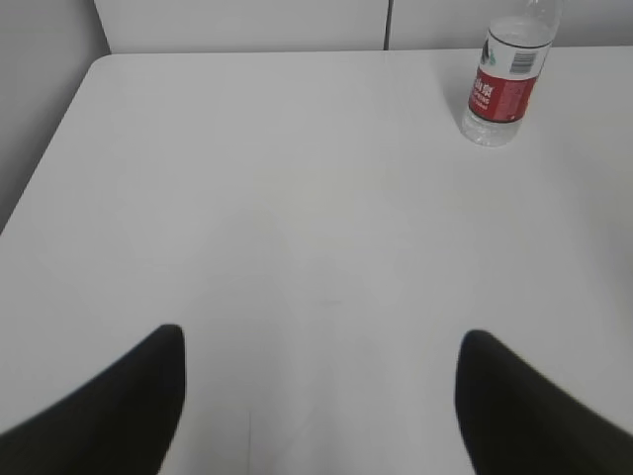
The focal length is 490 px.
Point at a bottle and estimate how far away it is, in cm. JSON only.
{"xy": [519, 39], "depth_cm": 45.7}
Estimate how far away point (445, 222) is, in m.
0.469
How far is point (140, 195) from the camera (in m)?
0.498
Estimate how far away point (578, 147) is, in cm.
54.4
